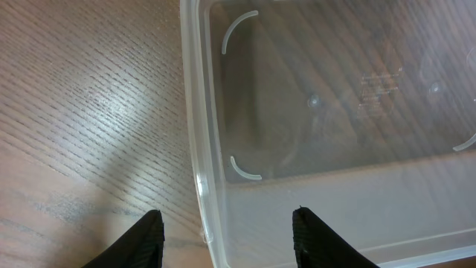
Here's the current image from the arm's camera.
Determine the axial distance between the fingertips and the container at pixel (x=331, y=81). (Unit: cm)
13.5 centimeters.
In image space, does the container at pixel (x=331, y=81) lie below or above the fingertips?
Above.
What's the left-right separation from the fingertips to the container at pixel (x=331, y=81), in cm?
7.9 centimeters to the right.
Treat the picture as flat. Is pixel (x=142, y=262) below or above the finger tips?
Below.
